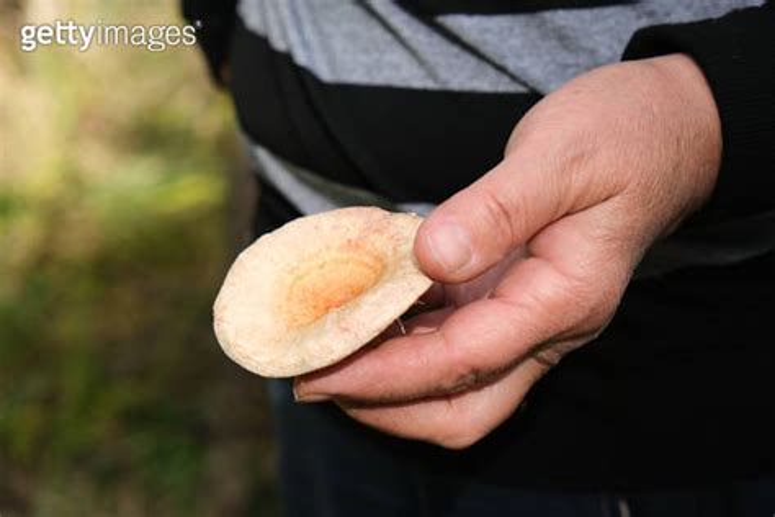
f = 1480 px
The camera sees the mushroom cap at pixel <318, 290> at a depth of 48 cm.
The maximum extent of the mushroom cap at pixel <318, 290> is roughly 7 cm.
